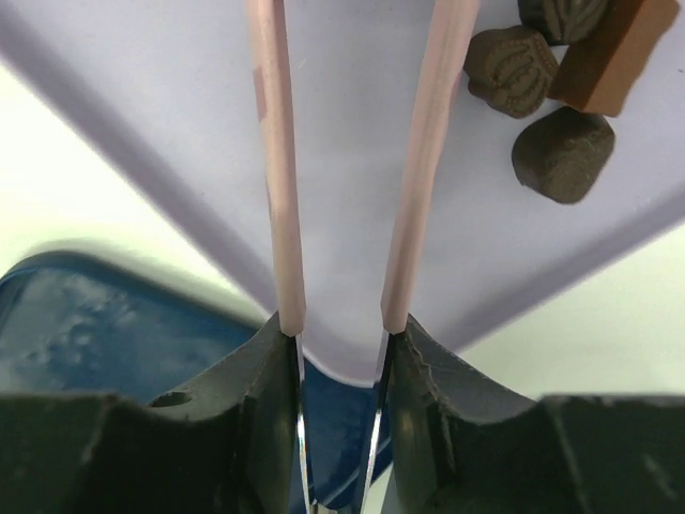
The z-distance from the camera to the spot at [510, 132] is 158 millimetres.
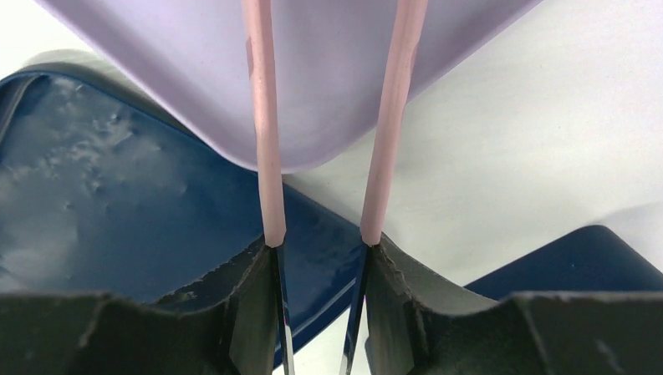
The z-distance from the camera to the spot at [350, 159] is 168 millimetres.
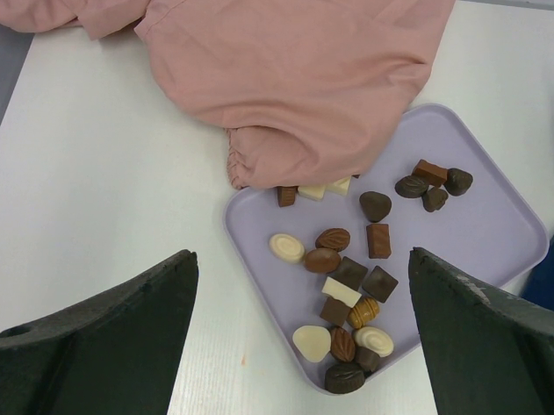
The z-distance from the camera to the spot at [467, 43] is 501 millimetres.
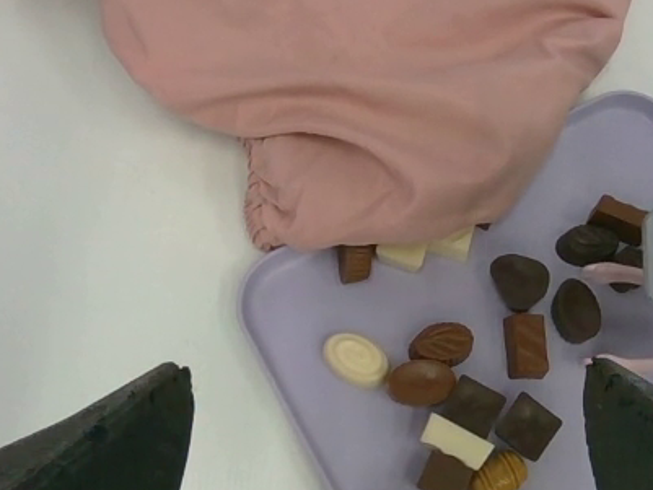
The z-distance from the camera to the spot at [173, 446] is 136 millimetres.
